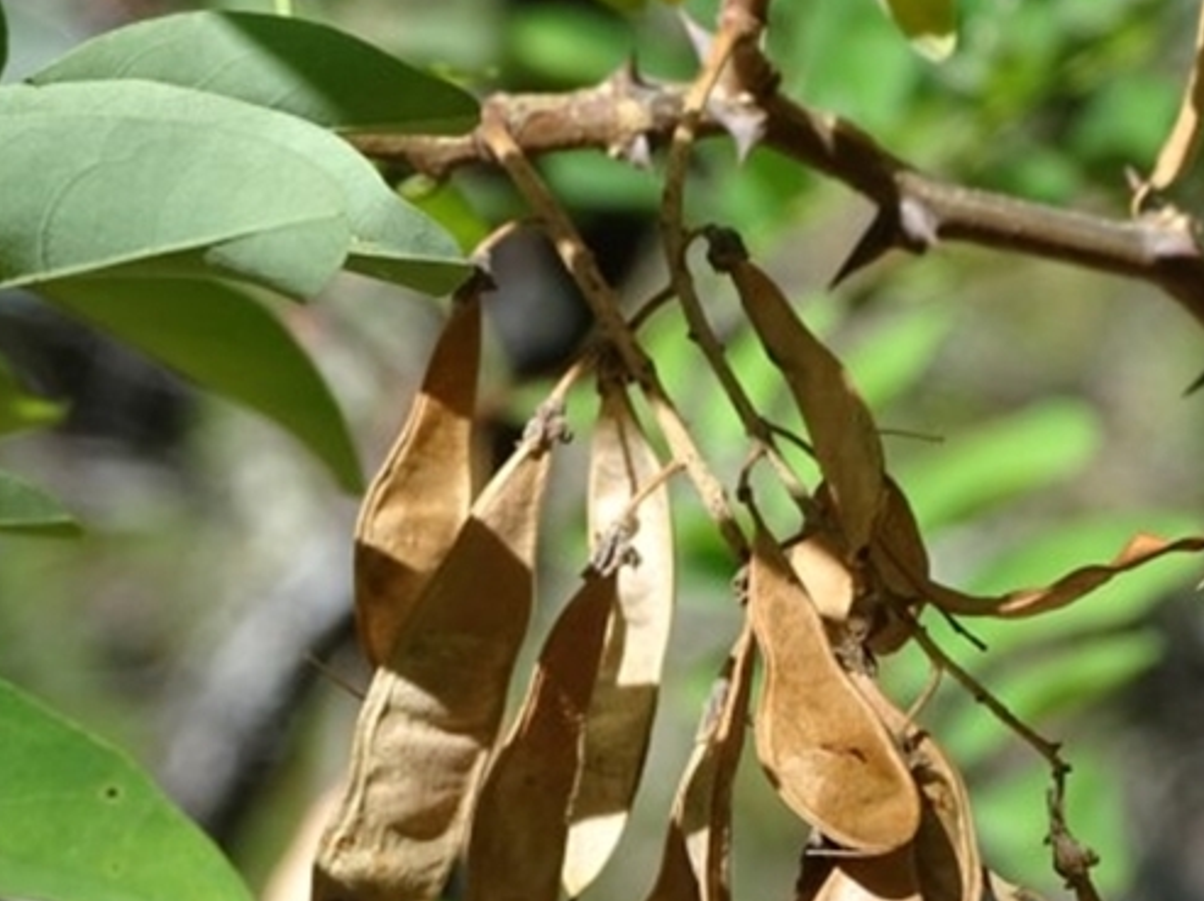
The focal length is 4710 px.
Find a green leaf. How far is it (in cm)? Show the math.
Location: (274, 69)
Opposite edges: (35, 74), (479, 103)
Apparent span = √((479 - 35)² + (103 - 74)²) = 445 px
Actual span ≈ 4.7 cm
Depth = focal length × actual span / apparent span = 4710 × 4.7 / 445 = 49.7 cm
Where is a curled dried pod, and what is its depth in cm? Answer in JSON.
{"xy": [431, 733], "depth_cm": 51.0}
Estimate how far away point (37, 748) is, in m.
0.49
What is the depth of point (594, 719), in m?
0.50
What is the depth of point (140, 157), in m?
0.47
